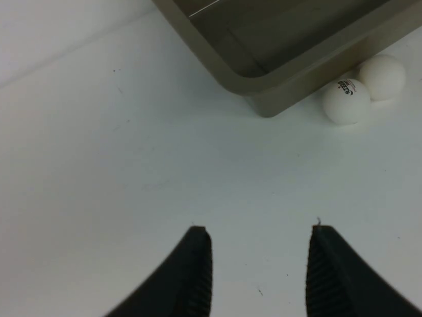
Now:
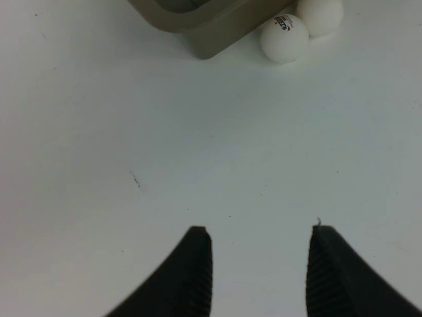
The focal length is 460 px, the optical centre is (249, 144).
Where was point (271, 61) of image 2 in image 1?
[333, 122]
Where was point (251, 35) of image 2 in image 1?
[313, 96]
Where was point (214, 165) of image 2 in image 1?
[273, 221]
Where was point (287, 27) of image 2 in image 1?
[350, 91]
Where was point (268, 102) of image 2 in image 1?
[328, 162]
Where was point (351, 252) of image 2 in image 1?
on the gripper
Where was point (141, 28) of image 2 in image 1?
[210, 86]
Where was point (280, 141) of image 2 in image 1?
[339, 202]
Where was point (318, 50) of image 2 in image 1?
[379, 114]
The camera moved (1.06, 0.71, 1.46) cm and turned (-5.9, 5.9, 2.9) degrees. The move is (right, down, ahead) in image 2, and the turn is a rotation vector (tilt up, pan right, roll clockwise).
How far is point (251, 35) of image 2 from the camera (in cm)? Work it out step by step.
Match in image 1: (313, 96)
Lens distortion: small
With the camera's turn undone = (313, 96) rotated by (5.9, -5.9, -2.9) degrees = (262, 46)
Shift in x = 262 − 251 = 11 px
Pixels from centre = 262 − 249 = 13 px
Depth = (focal length × move right − pixels from centre × move ahead) / shift = (460 × 1.06 − 13 × 1.46) / 11 = (487.6 − 18.98) / 11 = 468.62 / 11 = 42.6 cm
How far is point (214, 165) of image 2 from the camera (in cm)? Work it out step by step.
Match in image 1: (273, 221)
Lens distortion: small
With the camera's turn undone = (273, 221) rotated by (5.9, -5.9, -2.9) degrees = (228, 173)
Shift in x = 228 − 214 = 14 px
Pixels from centre = 228 − 249 = -21 px
Depth = (focal length × move right − pixels from centre × move ahead) / shift = (460 × 1.06 − (-21) × 1.46) / 14 = (487.6 − (-30.66)) / 14 = 518.26 / 14 = 37.0 cm
